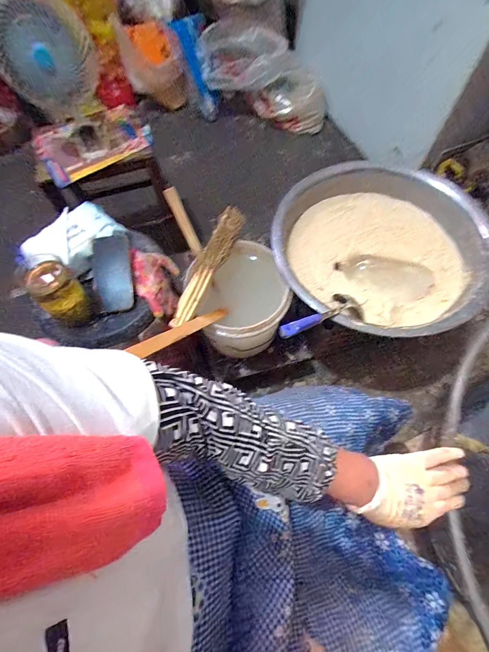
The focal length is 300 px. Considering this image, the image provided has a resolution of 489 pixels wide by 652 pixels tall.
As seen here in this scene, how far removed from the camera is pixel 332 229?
85.6 centimetres

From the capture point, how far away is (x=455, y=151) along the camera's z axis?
108.4 centimetres

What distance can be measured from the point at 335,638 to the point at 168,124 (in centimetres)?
180.5

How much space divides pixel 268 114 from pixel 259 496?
1609 millimetres

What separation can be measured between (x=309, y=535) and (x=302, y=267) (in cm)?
58.4

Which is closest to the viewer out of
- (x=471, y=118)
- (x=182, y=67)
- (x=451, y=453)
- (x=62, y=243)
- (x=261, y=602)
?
(x=261, y=602)

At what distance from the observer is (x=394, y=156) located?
1236 mm

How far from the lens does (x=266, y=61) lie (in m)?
1.455

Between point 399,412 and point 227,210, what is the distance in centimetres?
58.7

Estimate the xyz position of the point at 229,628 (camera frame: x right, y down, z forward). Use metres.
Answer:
(-0.018, 0.344, 0.343)

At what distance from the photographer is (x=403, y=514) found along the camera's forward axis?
369 millimetres

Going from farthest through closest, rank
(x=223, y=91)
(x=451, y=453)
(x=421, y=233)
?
(x=223, y=91) > (x=421, y=233) > (x=451, y=453)

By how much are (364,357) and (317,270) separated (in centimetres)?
37.9

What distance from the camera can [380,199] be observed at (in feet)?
2.879

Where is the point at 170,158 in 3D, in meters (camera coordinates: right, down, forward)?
(-0.399, -0.903, 1.633)

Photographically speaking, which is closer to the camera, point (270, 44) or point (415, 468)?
point (415, 468)

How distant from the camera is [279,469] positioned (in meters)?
0.335

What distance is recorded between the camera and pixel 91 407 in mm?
215

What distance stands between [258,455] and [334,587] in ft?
0.885

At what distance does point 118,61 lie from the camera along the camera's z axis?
4.588 ft

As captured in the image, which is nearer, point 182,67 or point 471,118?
point 471,118

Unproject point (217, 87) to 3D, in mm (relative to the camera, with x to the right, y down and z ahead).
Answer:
(-132, -1172, 1487)

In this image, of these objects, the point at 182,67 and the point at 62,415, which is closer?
the point at 62,415
